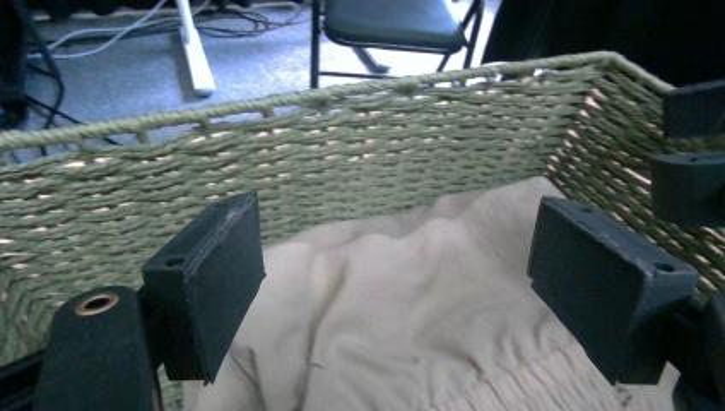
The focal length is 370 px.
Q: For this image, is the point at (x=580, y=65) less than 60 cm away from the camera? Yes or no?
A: yes
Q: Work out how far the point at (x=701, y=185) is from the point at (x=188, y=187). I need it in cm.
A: I'd say 20.6 cm.
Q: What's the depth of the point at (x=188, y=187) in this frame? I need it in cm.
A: Its depth is about 18.6 cm.
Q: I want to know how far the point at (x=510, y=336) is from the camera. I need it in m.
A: Approximately 0.198 m.
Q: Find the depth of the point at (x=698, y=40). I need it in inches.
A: 39.0 in or so.
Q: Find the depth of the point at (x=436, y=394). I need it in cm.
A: Approximately 17.7 cm.
